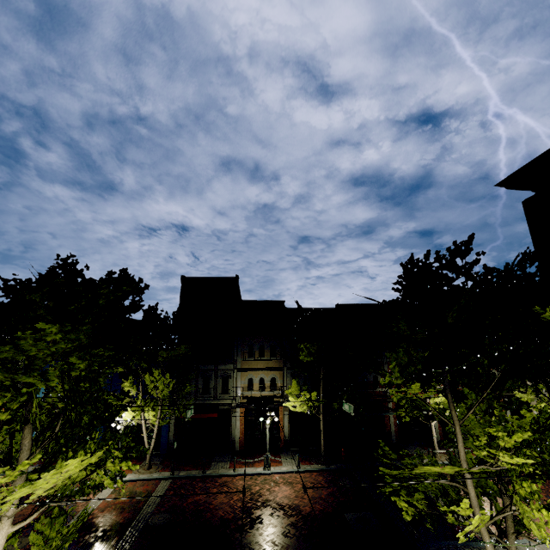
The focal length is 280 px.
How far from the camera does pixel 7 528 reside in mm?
5832

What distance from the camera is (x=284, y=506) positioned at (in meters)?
14.4

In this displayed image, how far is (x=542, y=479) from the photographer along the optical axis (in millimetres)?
7910

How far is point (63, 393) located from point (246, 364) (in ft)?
65.1

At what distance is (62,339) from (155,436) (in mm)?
17856

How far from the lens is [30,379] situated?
207 inches

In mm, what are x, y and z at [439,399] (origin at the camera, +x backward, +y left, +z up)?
(-20391, -12203, -9208)

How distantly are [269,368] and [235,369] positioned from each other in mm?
2997

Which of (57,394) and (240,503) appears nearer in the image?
(57,394)

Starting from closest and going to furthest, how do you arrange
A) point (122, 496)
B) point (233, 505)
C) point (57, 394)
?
point (57, 394) → point (233, 505) → point (122, 496)

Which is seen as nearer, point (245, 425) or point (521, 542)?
point (521, 542)

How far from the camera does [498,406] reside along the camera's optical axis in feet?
27.0

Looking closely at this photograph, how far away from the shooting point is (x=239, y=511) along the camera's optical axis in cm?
1397

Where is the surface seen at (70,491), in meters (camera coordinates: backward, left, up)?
(-5.98, 4.45, -4.72)

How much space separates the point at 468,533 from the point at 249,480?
11.4 m

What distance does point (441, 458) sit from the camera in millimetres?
19859

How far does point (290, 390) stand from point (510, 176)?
18276 mm

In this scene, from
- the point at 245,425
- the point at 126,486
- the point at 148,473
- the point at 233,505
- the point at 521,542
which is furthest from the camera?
the point at 245,425

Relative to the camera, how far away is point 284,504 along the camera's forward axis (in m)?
14.6

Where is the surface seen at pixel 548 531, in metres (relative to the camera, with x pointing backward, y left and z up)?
(-12.19, -12.13, -11.37)

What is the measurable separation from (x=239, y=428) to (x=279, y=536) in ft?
35.9

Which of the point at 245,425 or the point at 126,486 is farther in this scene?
the point at 245,425

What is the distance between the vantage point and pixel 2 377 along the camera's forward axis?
16.8ft
